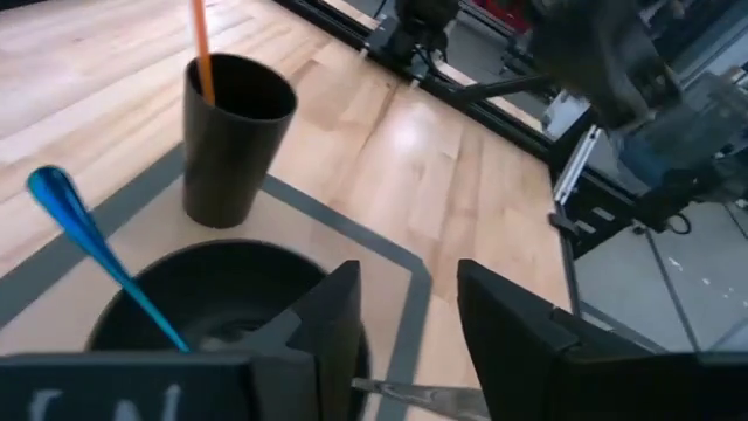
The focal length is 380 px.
Suppose a robot drags the cup a little to the left. Relative to the image, is that toward the centre or away from the centre?
away from the centre

Does the cup fall inside the right half of the frame?
no

